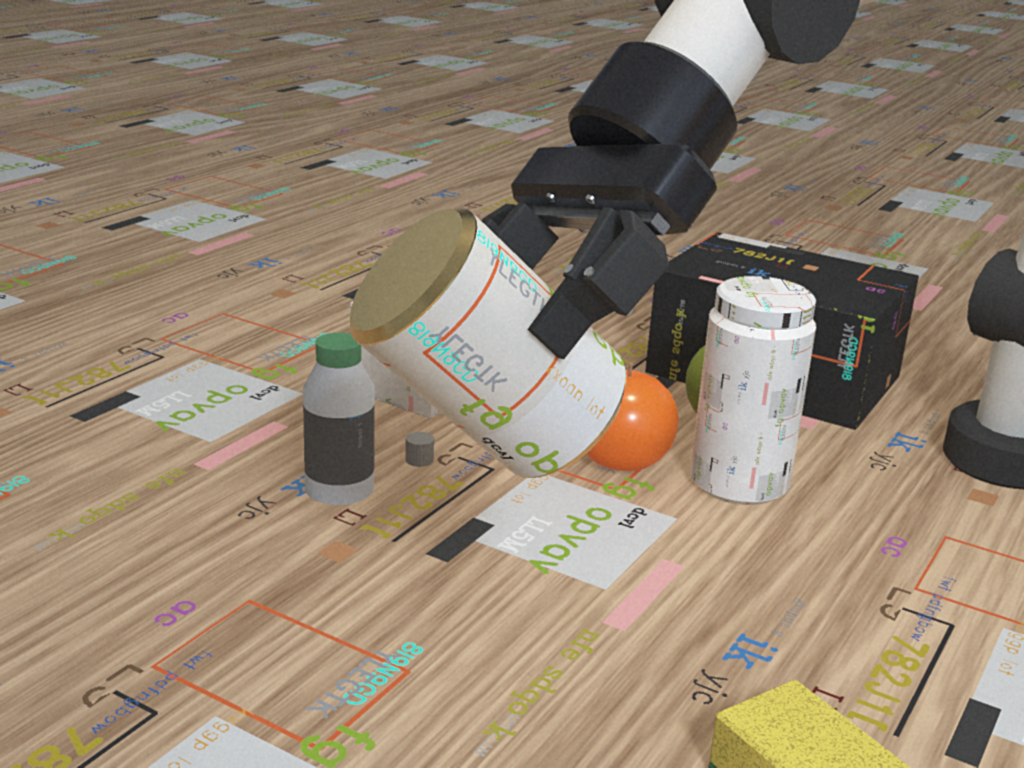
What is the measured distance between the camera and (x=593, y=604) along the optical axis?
2.508ft

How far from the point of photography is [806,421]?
101.3 centimetres

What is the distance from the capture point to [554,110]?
6.578 ft

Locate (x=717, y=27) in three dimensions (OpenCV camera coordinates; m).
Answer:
(0.093, -0.161, 0.571)

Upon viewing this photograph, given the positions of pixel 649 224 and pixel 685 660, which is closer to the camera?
pixel 649 224

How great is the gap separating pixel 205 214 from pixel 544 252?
90.0 centimetres

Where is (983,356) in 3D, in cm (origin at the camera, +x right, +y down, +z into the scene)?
(43.2, -2.5, 115.7)

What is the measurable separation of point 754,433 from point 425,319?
403mm

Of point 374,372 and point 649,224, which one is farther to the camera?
point 374,372

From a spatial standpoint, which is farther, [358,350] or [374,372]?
[374,372]

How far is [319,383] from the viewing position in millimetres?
827

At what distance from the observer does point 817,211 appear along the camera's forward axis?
61.43 inches

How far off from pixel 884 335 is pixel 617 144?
50.1cm

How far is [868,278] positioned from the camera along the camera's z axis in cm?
104.9

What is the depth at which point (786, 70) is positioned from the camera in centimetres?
242.9

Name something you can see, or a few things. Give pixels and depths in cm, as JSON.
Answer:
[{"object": "bottle", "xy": [338, 423], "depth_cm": 83.1}, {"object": "can", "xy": [483, 346], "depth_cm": 52.1}]

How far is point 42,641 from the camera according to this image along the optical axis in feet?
2.311

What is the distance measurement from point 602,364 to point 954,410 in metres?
0.506
